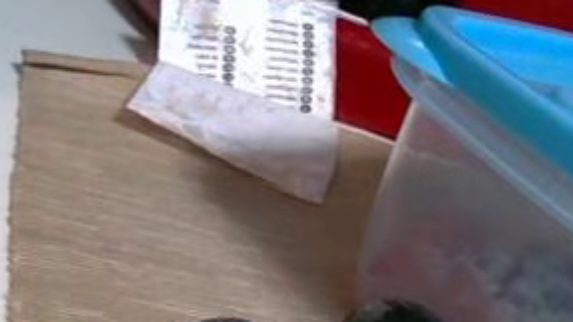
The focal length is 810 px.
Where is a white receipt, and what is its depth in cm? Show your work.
Location: (265, 44)
Edges: (159, 32), (335, 63)
Span in the image = sqrt((335 - 159)^2 + (63 - 32)^2) = 179 px
Real span ≈ 7.2 cm
Depth = focal length * real span / span in the image = 810 * 7.2 / 179 = 32.6 cm
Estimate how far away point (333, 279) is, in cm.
25.4
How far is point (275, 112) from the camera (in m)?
0.32
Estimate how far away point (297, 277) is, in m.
0.25
